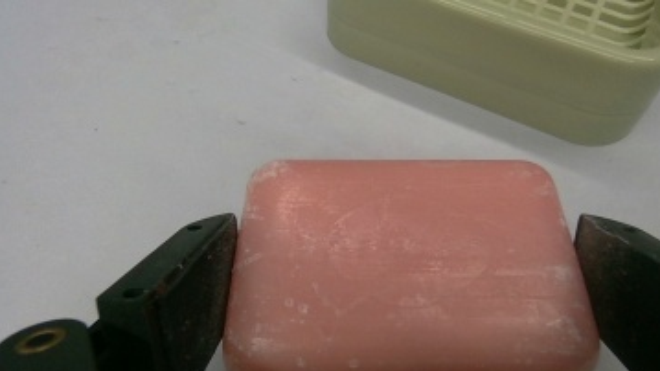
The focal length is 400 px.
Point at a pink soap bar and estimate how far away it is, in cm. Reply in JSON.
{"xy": [407, 289], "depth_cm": 7.3}
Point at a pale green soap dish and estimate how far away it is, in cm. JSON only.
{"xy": [565, 63], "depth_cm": 11.8}
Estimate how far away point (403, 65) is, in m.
0.15
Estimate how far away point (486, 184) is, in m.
0.09
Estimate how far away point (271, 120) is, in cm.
14.0
